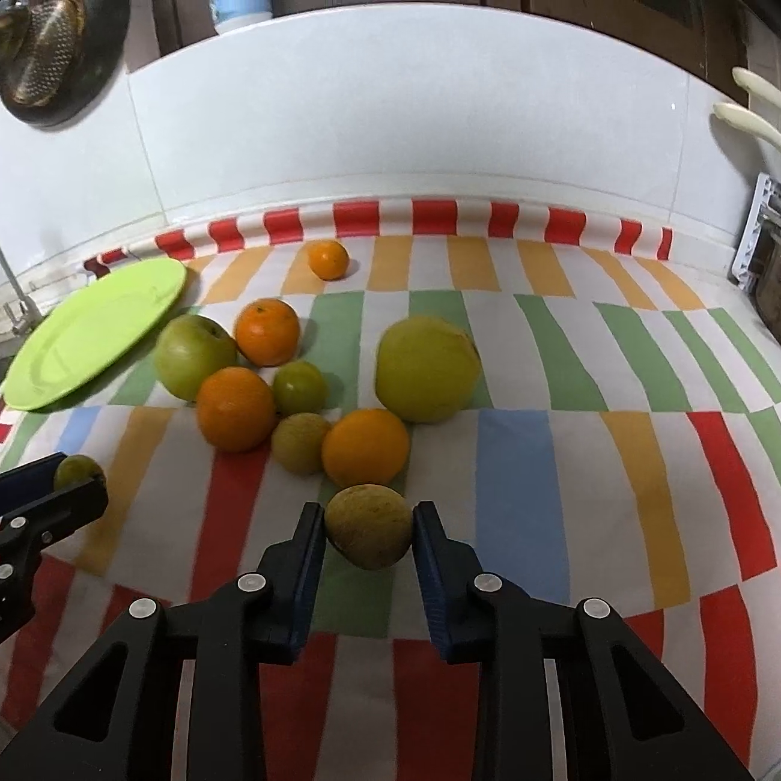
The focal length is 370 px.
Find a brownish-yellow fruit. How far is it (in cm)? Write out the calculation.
Pixel: (369, 526)
Endpoints: (325, 527), (412, 527)
Span in pixels = 412 - 325 = 87 px
Physical span ≈ 2.7 cm
Depth = focal length · physical span / span in pixels = 370 · 2.7 / 87 = 11.5 cm
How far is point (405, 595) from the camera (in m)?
0.127
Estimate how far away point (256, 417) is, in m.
0.161
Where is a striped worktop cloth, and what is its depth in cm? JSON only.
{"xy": [513, 469], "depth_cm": 15.9}
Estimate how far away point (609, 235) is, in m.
0.292
